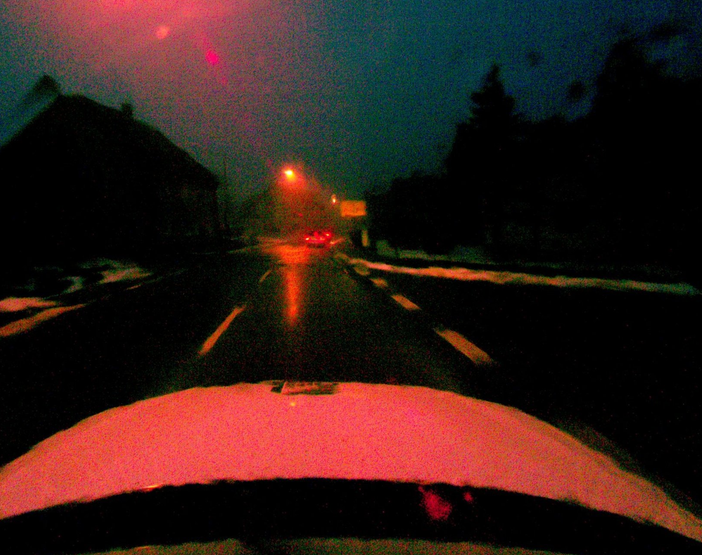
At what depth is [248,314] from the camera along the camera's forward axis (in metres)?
7.25

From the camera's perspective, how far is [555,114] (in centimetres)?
2050

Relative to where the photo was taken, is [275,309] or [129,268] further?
[129,268]

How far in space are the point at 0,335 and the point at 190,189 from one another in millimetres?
28035

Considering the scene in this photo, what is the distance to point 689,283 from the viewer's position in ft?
36.4

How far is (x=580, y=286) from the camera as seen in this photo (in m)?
11.5

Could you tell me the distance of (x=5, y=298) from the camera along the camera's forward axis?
7.13 metres

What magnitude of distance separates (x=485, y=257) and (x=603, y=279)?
5.72 meters

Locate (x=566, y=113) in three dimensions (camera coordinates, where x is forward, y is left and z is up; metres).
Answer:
(20.51, -10.05, 7.73)

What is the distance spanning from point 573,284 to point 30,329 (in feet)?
39.1

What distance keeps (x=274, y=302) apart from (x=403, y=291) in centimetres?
296

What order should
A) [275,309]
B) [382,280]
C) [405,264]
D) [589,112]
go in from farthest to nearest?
[589,112] > [405,264] > [382,280] > [275,309]

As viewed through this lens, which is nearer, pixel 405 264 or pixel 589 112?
pixel 405 264

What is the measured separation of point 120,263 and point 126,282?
144 inches

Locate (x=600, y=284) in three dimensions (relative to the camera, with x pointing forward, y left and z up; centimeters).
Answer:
(1148, -612, -8)

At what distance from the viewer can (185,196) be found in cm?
2932

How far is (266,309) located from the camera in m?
7.70

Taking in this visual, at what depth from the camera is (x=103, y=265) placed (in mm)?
13503

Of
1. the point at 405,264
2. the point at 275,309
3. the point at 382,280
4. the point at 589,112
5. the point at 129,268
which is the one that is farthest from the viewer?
the point at 589,112

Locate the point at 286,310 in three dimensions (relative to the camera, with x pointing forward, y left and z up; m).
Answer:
(7.45, 1.19, -0.57)

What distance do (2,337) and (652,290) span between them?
1329 cm

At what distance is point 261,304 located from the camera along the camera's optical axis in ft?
26.4

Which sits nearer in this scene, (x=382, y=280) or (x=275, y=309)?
(x=275, y=309)
